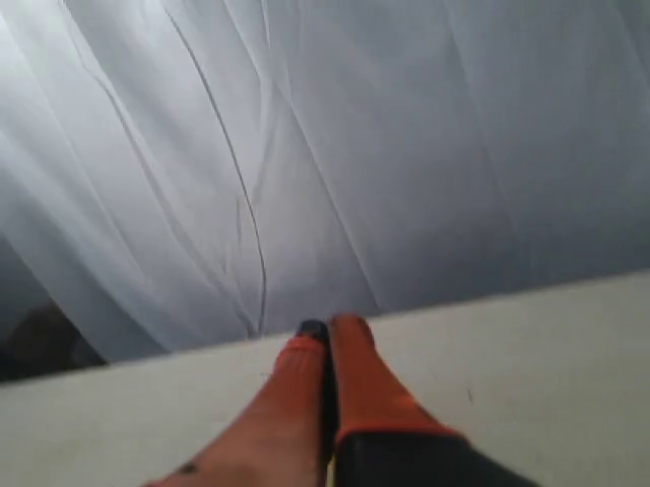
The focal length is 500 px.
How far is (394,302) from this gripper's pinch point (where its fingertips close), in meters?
0.772

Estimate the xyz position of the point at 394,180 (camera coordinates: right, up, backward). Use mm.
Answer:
(110, 67, -777)

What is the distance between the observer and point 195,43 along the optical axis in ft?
2.460

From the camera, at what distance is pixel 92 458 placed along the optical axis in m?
0.667

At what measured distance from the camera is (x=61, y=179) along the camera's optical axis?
36.43 inches

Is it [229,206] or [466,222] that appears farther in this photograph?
[229,206]

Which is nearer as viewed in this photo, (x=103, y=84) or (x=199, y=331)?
(x=103, y=84)

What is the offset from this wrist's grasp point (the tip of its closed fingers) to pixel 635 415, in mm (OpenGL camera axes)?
(278, -139, -332)

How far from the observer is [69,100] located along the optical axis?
2.768 ft

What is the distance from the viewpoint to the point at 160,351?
107.7 centimetres

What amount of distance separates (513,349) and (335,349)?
54.7 cm

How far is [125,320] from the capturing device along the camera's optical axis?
3.480ft

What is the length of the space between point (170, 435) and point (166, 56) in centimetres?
54.5

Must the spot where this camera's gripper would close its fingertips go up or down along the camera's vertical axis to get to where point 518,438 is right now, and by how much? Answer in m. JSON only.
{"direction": "down", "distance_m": 0.168}

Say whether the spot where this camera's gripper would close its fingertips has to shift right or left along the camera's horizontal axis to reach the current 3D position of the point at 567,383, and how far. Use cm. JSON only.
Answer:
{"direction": "right", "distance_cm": 24.6}

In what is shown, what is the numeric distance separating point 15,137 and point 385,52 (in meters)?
0.673

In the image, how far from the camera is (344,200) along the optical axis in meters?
0.812

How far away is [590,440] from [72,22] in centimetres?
86.7

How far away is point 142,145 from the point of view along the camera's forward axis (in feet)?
2.797

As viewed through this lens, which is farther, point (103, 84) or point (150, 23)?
point (103, 84)

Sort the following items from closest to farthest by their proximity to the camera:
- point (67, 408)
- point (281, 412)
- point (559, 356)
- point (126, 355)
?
point (281, 412)
point (559, 356)
point (67, 408)
point (126, 355)

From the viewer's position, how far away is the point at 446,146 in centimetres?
73.6

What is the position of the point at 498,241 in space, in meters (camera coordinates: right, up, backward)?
(0.272, -0.030, -0.782)

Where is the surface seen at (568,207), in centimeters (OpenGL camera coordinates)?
(35.5, 2.3, -73.2)

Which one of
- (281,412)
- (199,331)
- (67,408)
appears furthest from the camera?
(199,331)

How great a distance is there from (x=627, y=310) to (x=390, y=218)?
0.347m

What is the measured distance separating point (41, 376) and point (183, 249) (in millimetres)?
497
